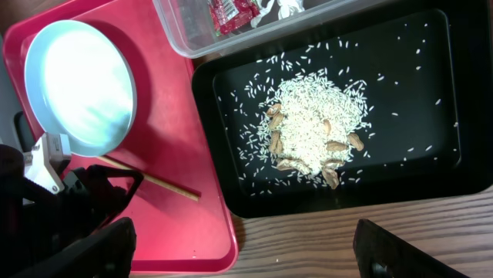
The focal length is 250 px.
fingertips → the black tray located at (452, 78)	0.272 metres
left or right from the jaws to the red tray located at (187, 244)	left
claw alignment to the plate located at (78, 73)	0.239 metres left, 0.009 metres up
gripper advance to level with the plate	0.286 metres
